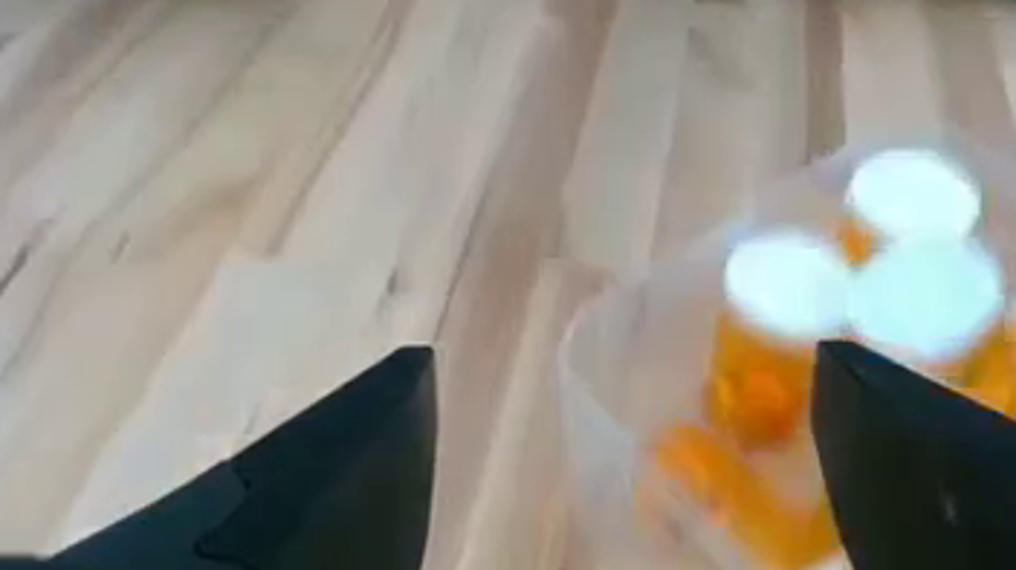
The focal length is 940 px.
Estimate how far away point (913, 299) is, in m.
0.30
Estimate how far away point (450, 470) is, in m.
0.33
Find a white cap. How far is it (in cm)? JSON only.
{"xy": [788, 276], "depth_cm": 30.6}
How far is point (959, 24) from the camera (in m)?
0.57
